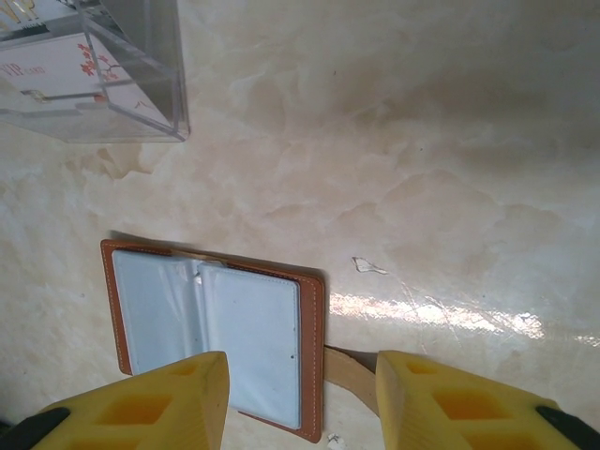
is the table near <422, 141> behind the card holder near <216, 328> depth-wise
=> nope
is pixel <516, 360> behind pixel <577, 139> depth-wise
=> yep
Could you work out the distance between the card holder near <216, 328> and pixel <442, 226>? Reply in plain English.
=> Somewhere around 0.140 meters.
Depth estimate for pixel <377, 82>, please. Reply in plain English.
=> Looks like 0.152 meters.
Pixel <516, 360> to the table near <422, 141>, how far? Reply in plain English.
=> I get 0.103 meters.
